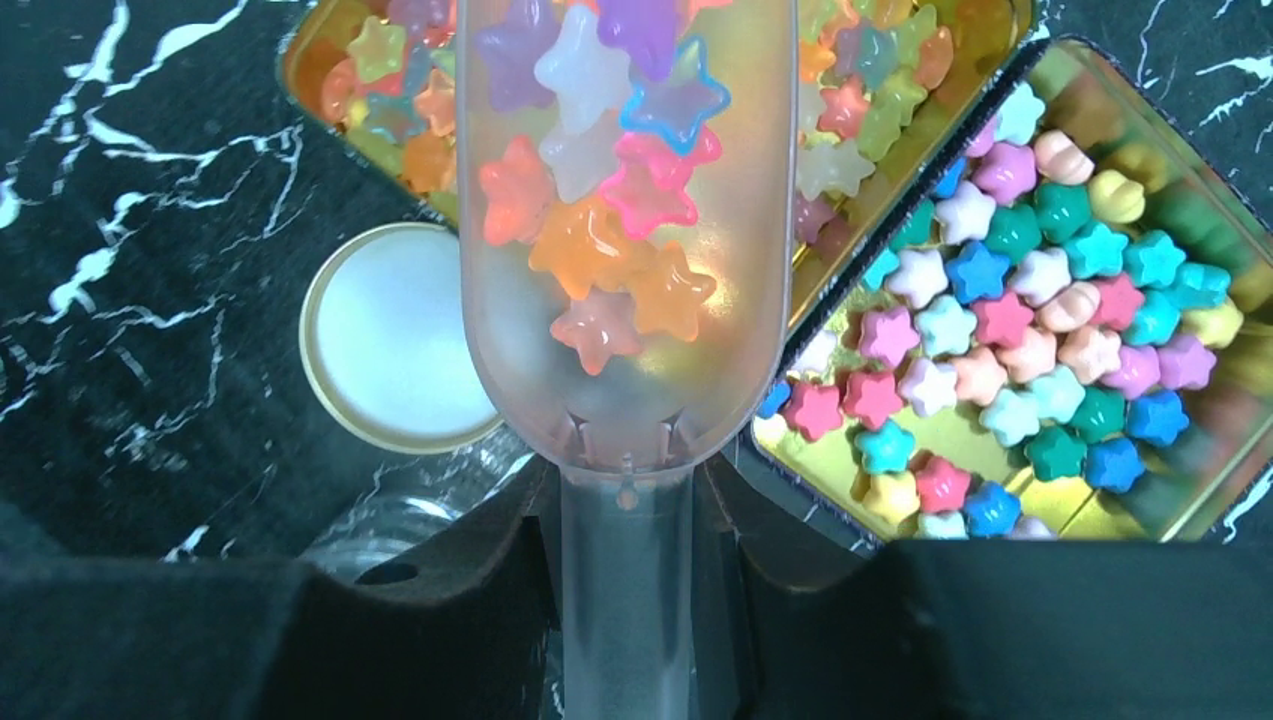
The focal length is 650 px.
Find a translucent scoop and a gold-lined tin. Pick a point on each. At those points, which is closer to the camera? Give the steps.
Translucent scoop: at (590, 146), depth ≈ 10.1 cm
Gold-lined tin: at (1209, 465), depth ≈ 26.0 cm
Depths: 10.1 < 26.0
Answer: translucent scoop
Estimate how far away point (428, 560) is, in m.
0.079
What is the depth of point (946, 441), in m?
0.271
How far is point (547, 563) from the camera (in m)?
0.101
